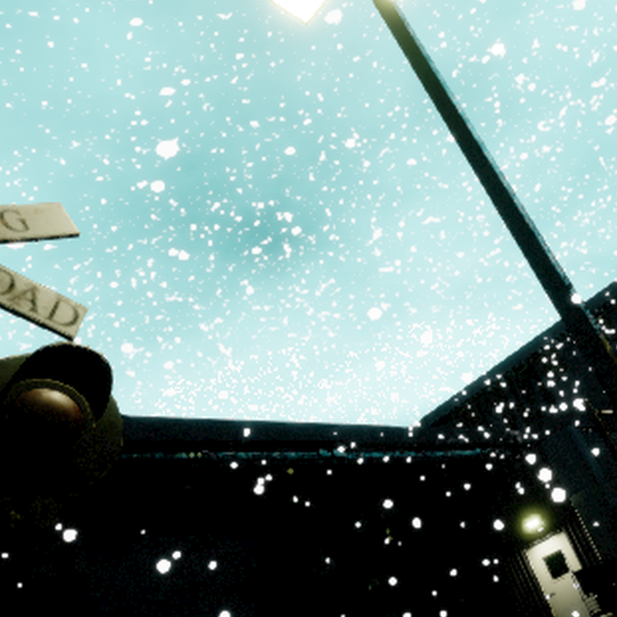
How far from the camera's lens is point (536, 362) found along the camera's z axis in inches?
1460

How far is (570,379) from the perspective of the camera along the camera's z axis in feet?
116

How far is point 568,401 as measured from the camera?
115 feet

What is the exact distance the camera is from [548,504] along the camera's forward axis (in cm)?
1881

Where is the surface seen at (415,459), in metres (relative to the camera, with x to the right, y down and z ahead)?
(4.44, 5.90, 24.70)

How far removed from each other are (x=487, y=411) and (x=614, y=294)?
11.0m

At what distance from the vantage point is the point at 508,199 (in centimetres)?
545

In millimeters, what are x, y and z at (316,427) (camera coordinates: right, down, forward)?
(534, 4284, 23292)

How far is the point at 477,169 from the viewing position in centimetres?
577

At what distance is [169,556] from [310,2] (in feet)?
48.9

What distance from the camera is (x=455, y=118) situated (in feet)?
19.9

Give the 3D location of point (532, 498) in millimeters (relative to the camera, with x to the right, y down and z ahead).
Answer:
(7199, 5974, 19244)

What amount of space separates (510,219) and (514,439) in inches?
1152

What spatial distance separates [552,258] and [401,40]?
3202 mm

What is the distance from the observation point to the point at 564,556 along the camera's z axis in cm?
1822

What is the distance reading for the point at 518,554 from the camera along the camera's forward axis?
19311 mm
